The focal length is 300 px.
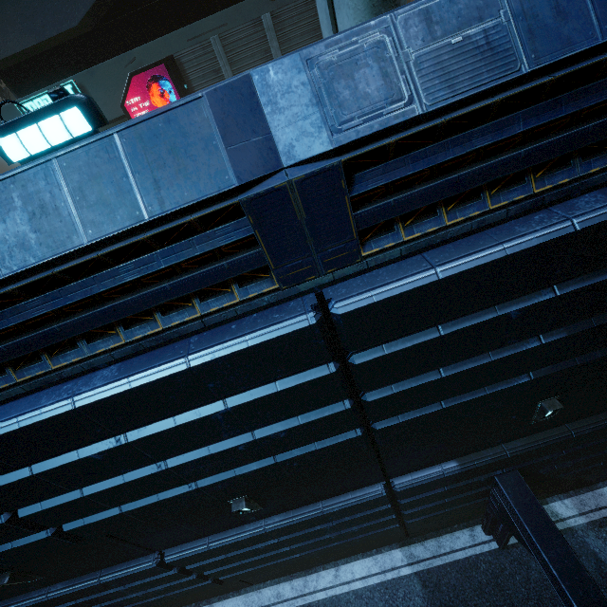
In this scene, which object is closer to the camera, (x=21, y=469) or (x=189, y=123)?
(x=189, y=123)

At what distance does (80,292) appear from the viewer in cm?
323

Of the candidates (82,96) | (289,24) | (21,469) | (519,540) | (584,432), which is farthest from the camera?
(289,24)

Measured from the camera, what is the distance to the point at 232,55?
1073 centimetres

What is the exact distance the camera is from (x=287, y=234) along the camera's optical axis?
10.4ft

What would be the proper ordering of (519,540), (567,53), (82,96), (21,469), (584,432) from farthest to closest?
(519,540)
(584,432)
(21,469)
(82,96)
(567,53)

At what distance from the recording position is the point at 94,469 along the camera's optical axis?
4477 mm

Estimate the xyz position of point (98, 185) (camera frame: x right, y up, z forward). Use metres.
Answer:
(-2.00, 1.15, 2.95)

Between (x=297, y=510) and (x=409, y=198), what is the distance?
7601 millimetres

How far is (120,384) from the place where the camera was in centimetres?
358

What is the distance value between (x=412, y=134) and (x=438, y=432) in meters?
5.56

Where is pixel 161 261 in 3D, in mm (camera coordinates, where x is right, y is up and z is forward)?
(-1478, 440, 3164)

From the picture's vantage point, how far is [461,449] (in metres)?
6.79

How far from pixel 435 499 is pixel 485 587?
4.71m

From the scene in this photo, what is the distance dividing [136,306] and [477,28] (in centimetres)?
430

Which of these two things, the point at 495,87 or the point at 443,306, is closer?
the point at 495,87

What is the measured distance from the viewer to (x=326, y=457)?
5.49 metres

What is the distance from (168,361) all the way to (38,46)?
13.5m

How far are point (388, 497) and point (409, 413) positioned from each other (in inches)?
143

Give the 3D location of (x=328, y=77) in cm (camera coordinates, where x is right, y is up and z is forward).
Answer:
(23, 208, 279)

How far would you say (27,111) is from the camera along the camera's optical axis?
3547 millimetres

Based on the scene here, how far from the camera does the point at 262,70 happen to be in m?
2.99

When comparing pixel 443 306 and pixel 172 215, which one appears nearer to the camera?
pixel 172 215
